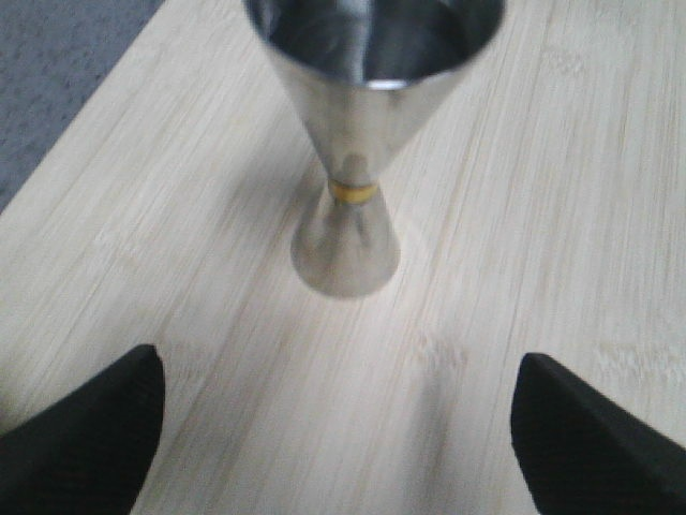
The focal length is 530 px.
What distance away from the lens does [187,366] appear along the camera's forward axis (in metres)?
0.175

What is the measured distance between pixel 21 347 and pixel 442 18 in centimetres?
16.3

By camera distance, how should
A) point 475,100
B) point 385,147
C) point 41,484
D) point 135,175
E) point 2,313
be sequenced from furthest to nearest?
point 475,100, point 135,175, point 2,313, point 385,147, point 41,484

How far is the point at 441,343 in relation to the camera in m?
0.184

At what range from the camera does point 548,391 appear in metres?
0.099

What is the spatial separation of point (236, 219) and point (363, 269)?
0.053 meters

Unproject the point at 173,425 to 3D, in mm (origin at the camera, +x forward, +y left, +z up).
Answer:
(167, 54, -59)

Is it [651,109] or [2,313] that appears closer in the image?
[2,313]

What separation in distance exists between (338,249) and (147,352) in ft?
0.299

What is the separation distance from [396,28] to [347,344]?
104 mm

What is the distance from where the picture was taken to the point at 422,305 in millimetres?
190

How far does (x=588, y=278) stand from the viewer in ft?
0.651

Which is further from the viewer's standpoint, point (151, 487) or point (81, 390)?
point (151, 487)

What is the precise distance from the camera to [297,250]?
7.58 inches

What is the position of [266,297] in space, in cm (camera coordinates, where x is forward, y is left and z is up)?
(18.8, 2.7, -2.2)

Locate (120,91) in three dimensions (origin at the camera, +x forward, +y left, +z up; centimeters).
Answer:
(22.4, 9.4, 6.1)

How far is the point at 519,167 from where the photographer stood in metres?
0.218

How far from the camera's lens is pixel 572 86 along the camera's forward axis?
0.239 metres

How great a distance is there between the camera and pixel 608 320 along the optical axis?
0.192 meters

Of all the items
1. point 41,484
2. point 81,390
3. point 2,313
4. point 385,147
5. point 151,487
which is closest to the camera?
point 41,484

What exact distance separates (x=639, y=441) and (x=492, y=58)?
0.665 ft

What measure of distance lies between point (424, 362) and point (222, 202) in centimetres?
9.6

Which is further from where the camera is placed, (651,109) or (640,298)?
(651,109)
